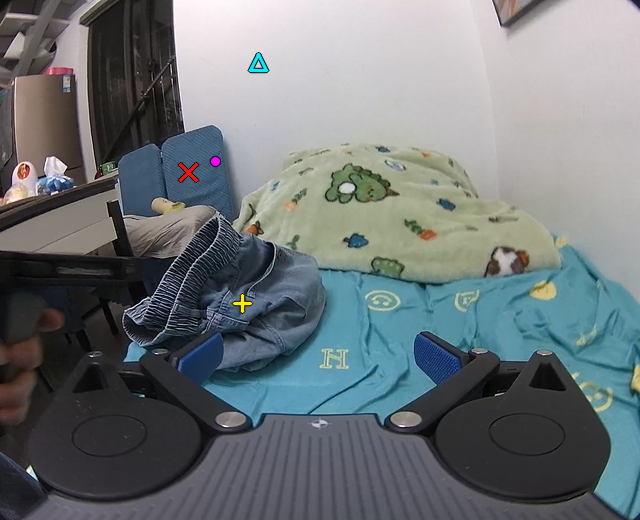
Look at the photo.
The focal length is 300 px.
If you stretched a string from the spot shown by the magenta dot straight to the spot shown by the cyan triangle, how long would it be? Approx. 19.7 in.
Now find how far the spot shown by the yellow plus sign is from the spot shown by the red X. Approx. 43.5 in.
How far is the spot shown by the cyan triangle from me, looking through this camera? Approx. 43.6 in.
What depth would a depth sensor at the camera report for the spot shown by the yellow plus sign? Approx. 15.4 in.
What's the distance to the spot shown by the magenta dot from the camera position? Approx. 48.7 in.
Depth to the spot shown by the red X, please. Approx. 49.3 in.
